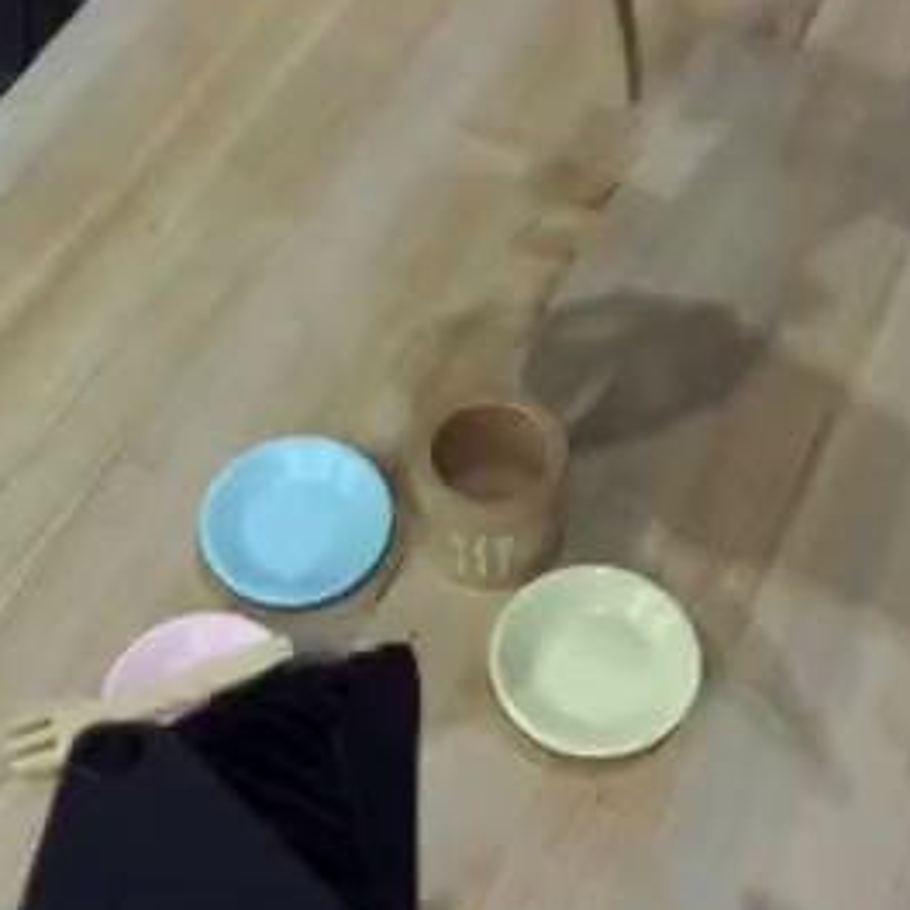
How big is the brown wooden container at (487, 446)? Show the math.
True size ≈ 7.6 cm
Edge pixels: (487, 394), (487, 587)
Apparent size = 587 - 394 = 193 px
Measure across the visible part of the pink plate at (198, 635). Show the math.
True size ≈ 5.9 cm
Edge pixels: (106, 674), (247, 618)
Apparent size = sqrt((247 - 106)^2 + (674 - 618)^2) = 152 px
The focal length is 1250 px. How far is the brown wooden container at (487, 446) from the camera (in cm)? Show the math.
Distance = focal length * true size / apparent size = 1250 * 7.6 / 193 = 49.2 cm
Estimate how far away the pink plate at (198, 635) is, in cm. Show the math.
Distance = focal length * true size / apparent size = 1250 * 5.9 / 152 = 48.5 cm
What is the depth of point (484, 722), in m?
0.48
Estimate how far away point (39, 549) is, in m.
0.53
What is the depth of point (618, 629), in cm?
49.0
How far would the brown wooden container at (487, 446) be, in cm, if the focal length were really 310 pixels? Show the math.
Distance = focal length * true size / apparent size = 310 * 7.6 / 193 = 12.2 cm
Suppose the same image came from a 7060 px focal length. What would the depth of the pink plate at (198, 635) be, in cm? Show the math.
Distance = focal length * true size / apparent size = 7060 * 5.9 / 152 = 274.0 cm
